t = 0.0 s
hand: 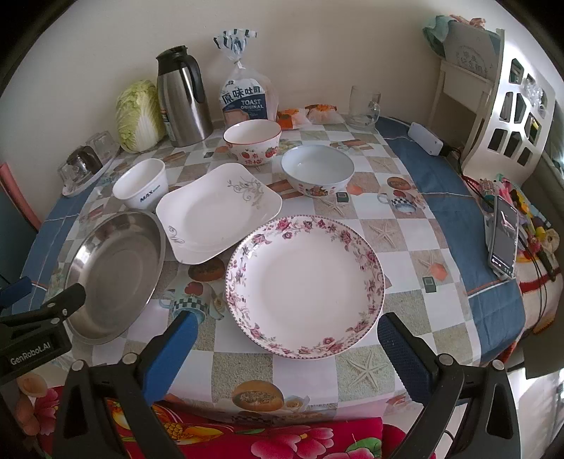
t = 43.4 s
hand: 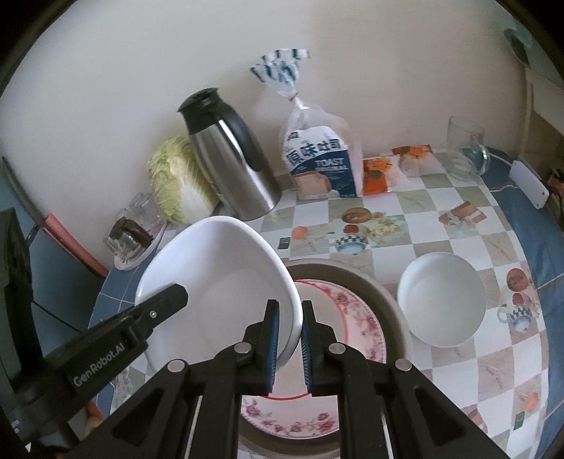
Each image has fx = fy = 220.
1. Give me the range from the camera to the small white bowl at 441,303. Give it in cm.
The distance between the lens and the small white bowl at 441,303 is 20.9 cm.
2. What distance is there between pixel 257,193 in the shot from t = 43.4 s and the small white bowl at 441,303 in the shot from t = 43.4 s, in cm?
The 3D distance between pixel 257,193 in the shot from t = 43.4 s and the small white bowl at 441,303 in the shot from t = 43.4 s comes to 36.4 cm.
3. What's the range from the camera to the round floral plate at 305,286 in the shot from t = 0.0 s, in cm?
The round floral plate at 305,286 in the shot from t = 0.0 s sits 25.5 cm from the camera.
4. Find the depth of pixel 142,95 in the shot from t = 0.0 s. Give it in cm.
The camera sees pixel 142,95 in the shot from t = 0.0 s at a depth of 35.1 cm.
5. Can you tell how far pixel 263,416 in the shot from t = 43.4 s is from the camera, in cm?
The distance between the lens and pixel 263,416 in the shot from t = 43.4 s is 17.9 cm.
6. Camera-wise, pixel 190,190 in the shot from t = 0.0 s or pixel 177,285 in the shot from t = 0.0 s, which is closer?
Of pixel 177,285 in the shot from t = 0.0 s and pixel 190,190 in the shot from t = 0.0 s, the one nearer the lens is pixel 177,285 in the shot from t = 0.0 s.
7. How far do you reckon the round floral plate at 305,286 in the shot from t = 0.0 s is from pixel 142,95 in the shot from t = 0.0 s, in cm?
Between the round floral plate at 305,286 in the shot from t = 0.0 s and pixel 142,95 in the shot from t = 0.0 s, the distance is 58.7 cm.
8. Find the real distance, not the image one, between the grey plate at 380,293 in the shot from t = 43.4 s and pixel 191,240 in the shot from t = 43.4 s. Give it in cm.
Straight-line distance, the grey plate at 380,293 in the shot from t = 43.4 s to pixel 191,240 in the shot from t = 43.4 s: 18.7 cm.
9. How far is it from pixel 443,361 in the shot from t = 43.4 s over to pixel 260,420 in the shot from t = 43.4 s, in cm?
Straight-line distance, pixel 443,361 in the shot from t = 43.4 s to pixel 260,420 in the shot from t = 43.4 s: 22.1 cm.
